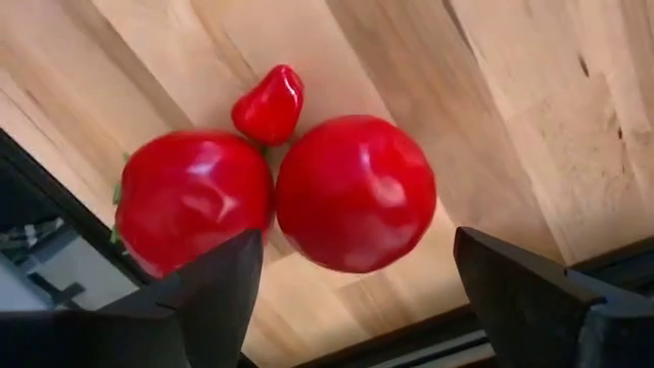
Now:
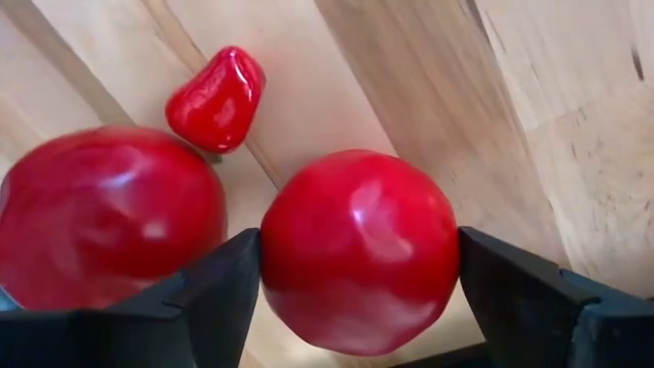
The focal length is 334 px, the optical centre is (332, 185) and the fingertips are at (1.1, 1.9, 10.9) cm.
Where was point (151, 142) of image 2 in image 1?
[225, 139]
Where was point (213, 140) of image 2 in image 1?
[267, 136]
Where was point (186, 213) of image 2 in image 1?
[251, 189]
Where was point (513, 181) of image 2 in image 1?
[498, 159]
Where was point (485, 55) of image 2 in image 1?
[470, 61]
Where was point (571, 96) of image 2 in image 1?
[537, 91]
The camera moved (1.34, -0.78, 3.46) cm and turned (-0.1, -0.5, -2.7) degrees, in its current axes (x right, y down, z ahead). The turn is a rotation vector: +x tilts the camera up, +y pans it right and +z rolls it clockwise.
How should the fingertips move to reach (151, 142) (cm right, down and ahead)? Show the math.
Match in image 1: (225, 139)
Lens distortion: small
Corrected for the turn = (225, 139) rotated by (0.1, 0.5, 2.7) degrees = (230, 134)
Shift in x = 230 - 151 = 79 px
Pixels from centre = 230 - 332 = -102 px
Depth = (focal length × move right - pixels from centre × move ahead) / shift = (334 × 1.34 - (-102) × 3.46) / 79 = (447.56 - (-352.92)) / 79 = 800.48 / 79 = 10.1 cm
Right of the camera = (x - centre x) × depth / focal length = (151 - 332) × 10.1 / 334 = -5.5 cm
Down from the camera = (y - centre y) × depth / focal length = (142 - 185) × 10.1 / 334 = -1.3 cm
Offset = (right, down, depth) - fingertips = (-5.5, -1.3, 10.1) - (1.1, 1.9, 10.9) = (-6.6, -3.2, -0.8) cm
Between the fingers? no
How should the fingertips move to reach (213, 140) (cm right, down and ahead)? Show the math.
Match in image 1: (267, 136)
Lens distortion: small
Corrected for the turn = (267, 136) rotated by (0.1, 0.5, 2.7) degrees = (272, 133)
Shift in x = 272 - 213 = 59 px
Pixels from centre = 272 - 332 = -60 px
Depth = (focal length × move right - pixels from centre × move ahead) / shift = (334 × 1.34 - (-60) × 3.46) / 59 = (447.56 - (-207.6)) / 59 = 655.16 / 59 = 11.1 cm
Right of the camera = (x - centre x) × depth / focal length = (213 - 332) × 11.1 / 334 = -4.0 cm
Down from the camera = (y - centre y) × depth / focal length = (140 - 185) × 11.1 / 334 = -1.5 cm
Offset = (right, down, depth) - fingertips = (-4.0, -1.5, 11.1) - (1.1, 1.9, 10.9) = (-5.1, -3.4, 0.2) cm
Between the fingers? no
